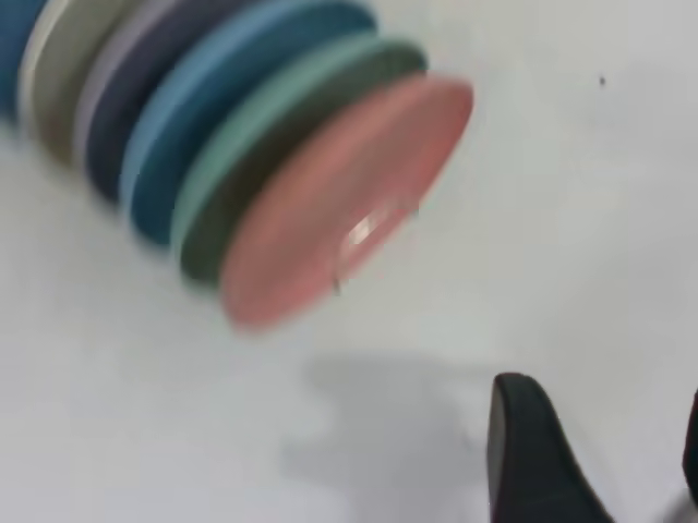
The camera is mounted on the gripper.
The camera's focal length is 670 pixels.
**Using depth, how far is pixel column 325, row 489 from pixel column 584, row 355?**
0.210 meters.

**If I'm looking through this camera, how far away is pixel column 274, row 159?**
0.341 meters.

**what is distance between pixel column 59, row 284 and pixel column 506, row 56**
0.376 meters.

